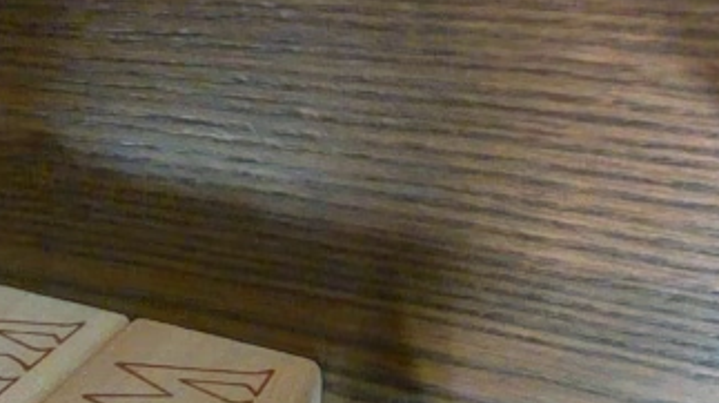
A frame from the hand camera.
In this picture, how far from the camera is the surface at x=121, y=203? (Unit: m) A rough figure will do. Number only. 0.10
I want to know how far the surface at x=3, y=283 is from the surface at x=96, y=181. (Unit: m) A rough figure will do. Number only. 0.03
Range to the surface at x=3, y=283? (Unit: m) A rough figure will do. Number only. 0.11
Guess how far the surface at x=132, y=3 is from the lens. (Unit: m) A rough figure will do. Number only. 0.09
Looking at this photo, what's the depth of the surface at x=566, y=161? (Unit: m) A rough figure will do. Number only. 0.08
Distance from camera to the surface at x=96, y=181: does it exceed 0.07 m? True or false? true
